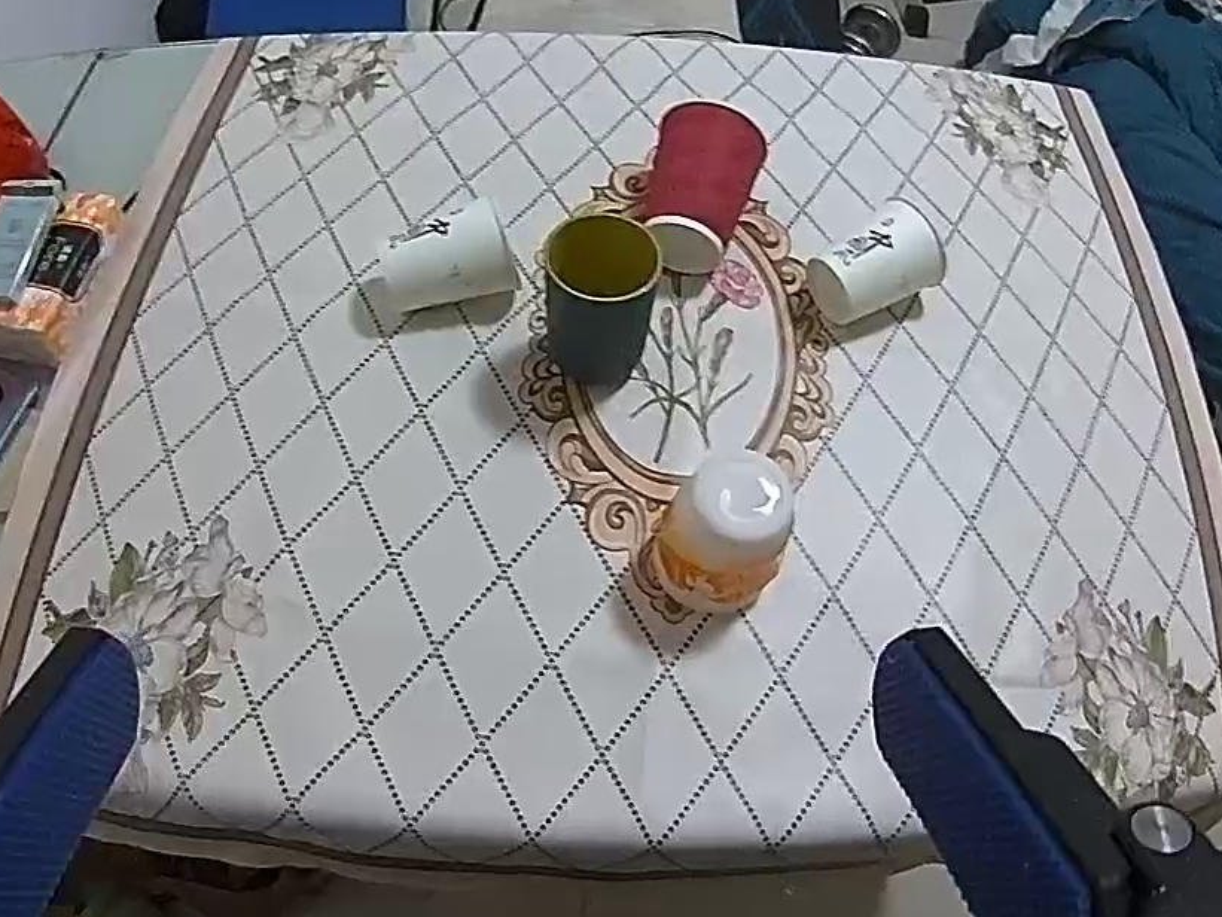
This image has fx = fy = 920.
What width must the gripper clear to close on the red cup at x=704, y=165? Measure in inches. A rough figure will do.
3 inches.
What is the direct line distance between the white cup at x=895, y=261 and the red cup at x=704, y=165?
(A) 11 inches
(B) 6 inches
(B) 6 inches
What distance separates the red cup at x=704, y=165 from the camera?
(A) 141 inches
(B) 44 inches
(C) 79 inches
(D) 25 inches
(D) 25 inches
